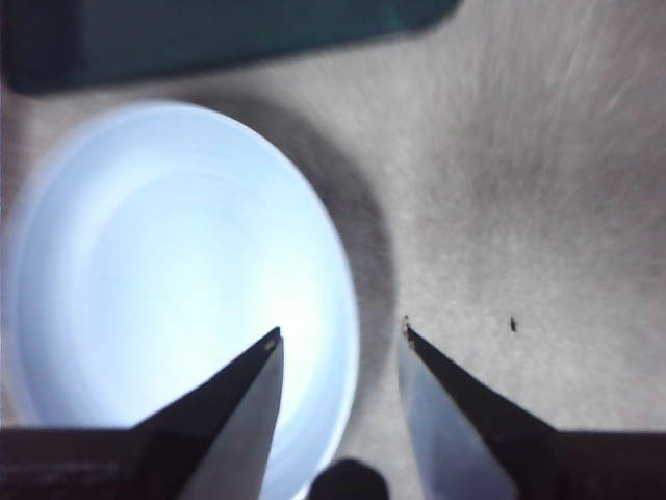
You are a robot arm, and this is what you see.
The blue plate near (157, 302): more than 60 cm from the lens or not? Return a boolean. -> false
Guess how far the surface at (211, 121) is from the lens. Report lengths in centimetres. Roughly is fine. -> around 21 cm
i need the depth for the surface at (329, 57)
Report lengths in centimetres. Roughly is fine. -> around 21 cm
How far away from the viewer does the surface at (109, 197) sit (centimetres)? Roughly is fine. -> around 25 cm
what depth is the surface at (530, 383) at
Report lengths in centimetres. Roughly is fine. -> around 18 cm
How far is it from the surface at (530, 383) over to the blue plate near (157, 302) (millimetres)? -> around 181 mm
